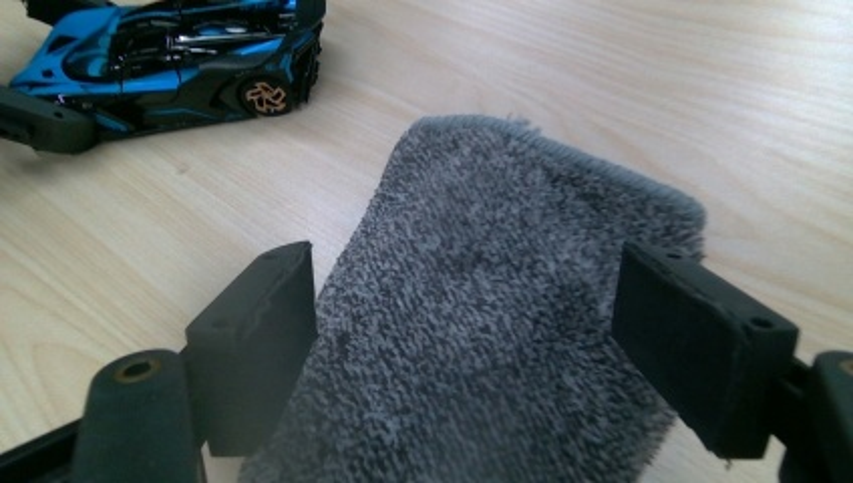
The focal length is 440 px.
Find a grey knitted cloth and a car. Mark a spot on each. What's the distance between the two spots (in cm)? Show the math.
Grey knitted cloth: pixel (471, 383), depth ≈ 10.4 cm
Car: pixel (167, 65), depth ≈ 18.3 cm
Offset in the image plane ≈ 16.1 cm
Depth offset = 18.3 - 10.4 = 7.9 cm
Straight-line distance = √(offset in the image plane² + depth offset²) = √(16.1² + 7.9²) = 17.9 cm
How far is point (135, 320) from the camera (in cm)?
15.3
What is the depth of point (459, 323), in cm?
11.5
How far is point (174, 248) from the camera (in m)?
0.166
